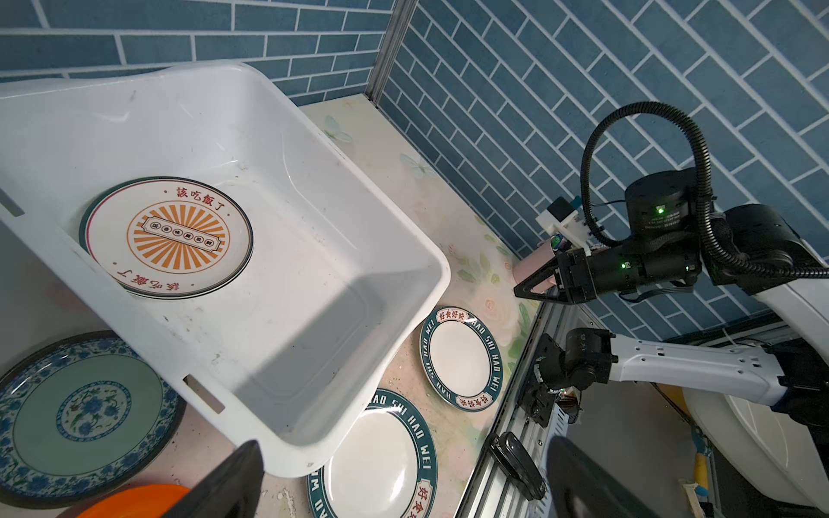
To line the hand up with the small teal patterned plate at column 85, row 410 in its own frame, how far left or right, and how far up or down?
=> left 319 mm, down 150 mm
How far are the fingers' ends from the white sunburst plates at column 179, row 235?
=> 430 mm
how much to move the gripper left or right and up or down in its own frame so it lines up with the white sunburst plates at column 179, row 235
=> left 292 mm, down 32 mm
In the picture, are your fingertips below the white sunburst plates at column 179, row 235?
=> yes
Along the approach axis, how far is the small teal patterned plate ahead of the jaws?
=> 151 mm
